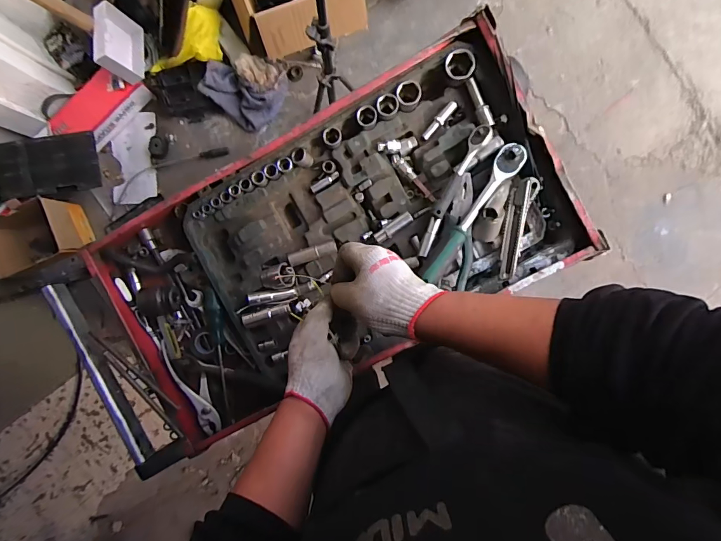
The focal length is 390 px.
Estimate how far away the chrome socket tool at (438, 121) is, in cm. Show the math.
Edges: (455, 101), (423, 141)
Real size parallel to the image plane ≈ 7.9 cm
Size in the image = √((455 − 423)² + (141 − 101)²) = 51 px
Distance from the camera = focal length × real size ÷ size in the image = 390 × 7.9 ÷ 51 = 60.4 cm
